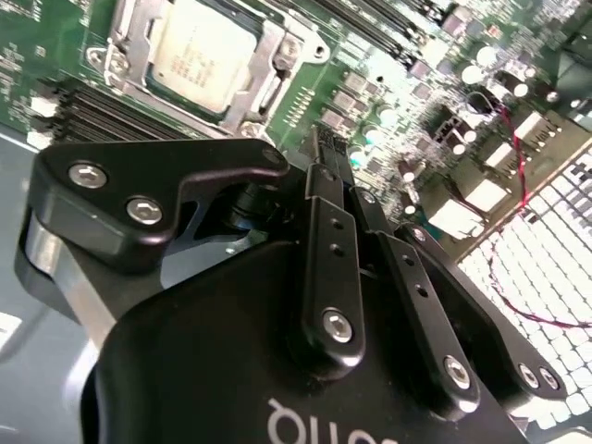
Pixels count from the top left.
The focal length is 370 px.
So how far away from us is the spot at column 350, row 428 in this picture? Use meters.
about 0.06 m
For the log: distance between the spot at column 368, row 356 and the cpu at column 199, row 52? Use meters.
about 0.15 m
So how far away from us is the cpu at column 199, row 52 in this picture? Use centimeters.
about 17 cm
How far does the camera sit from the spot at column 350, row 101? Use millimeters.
about 182 mm
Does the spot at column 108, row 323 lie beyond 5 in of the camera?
no
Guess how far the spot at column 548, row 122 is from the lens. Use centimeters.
about 17 cm
